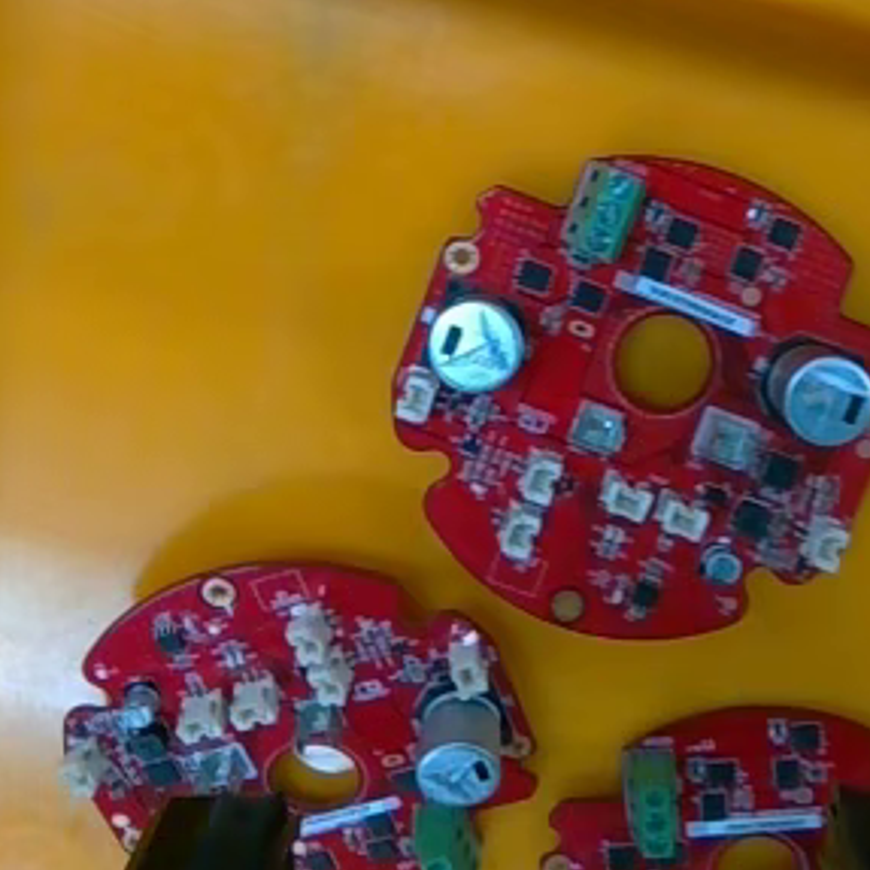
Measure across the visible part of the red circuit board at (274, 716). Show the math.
Physical size ≈ 9.3 cm
Edges: (88, 658), (525, 796)
Size in pixels = √((525 − 88)² + (796 − 658)²) = 458 px
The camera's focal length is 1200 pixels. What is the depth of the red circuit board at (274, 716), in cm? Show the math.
Depth = focal length × physical size ÷ size in pixels = 1200 × 9.3 ÷ 458 = 24.4 cm
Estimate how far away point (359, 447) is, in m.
0.235
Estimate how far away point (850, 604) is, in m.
0.244
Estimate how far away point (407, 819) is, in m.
0.251
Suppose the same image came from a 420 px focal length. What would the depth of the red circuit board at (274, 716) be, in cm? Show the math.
Depth = focal length × physical size ÷ size in pixels = 420 × 9.3 ÷ 458 = 8.5 cm
